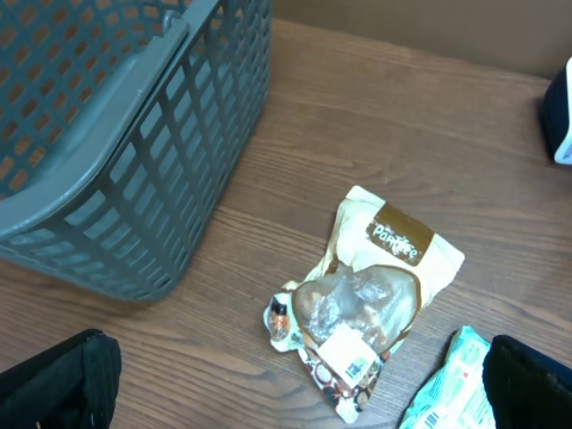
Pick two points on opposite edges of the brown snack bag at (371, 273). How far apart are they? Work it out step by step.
Physical size ≈ 20.7 cm
Opposite edges: (307, 369), (410, 218)
Size in pixels = √((410 - 307)² + (369 - 218)²) = 183 px
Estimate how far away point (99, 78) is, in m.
0.553
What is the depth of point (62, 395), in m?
0.078
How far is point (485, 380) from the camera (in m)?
0.096
